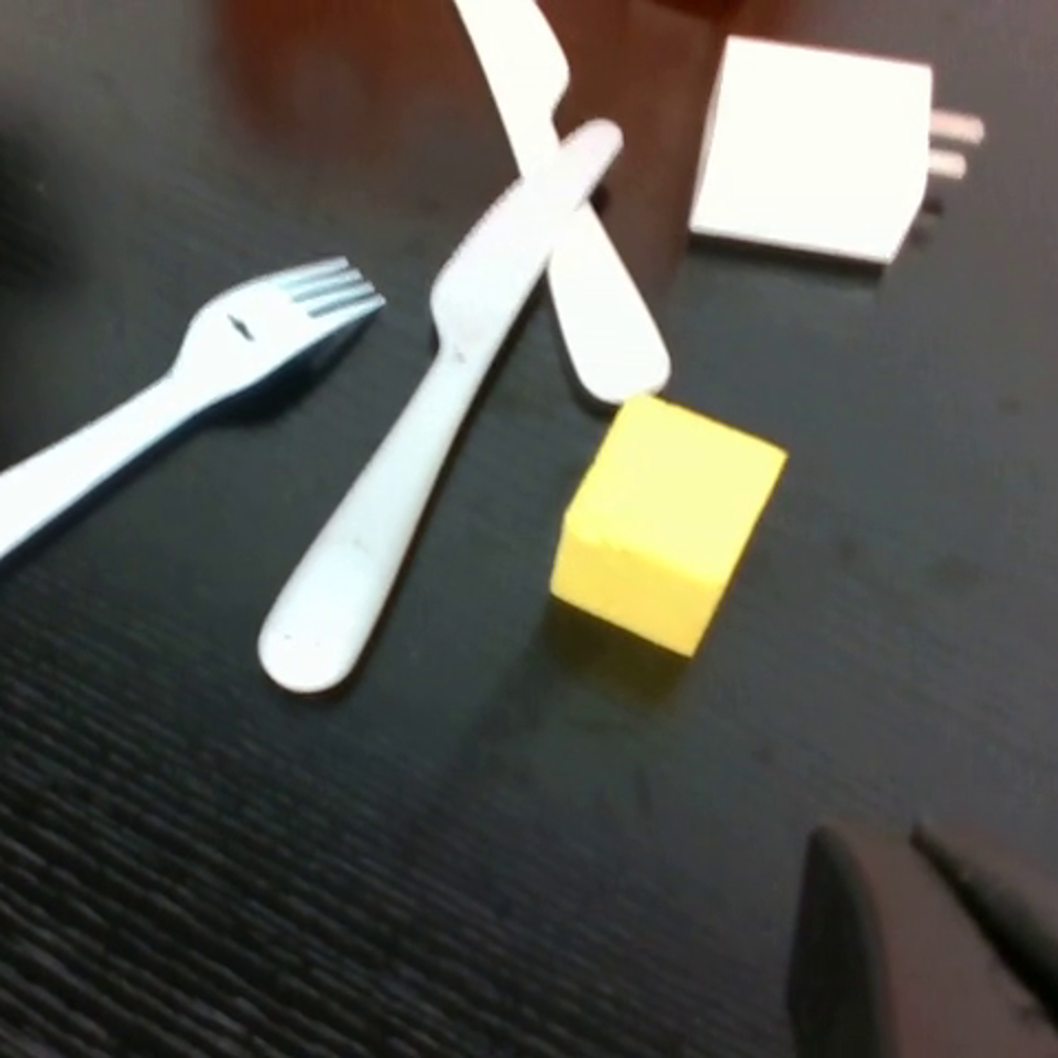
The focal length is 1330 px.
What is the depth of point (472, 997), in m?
0.260
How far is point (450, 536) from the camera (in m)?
0.306
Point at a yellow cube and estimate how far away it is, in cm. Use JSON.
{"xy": [673, 494], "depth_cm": 27.1}
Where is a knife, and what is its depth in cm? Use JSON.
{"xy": [320, 622], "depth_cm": 29.4}
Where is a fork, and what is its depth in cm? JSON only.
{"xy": [252, 329], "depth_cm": 32.0}
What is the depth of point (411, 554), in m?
0.304
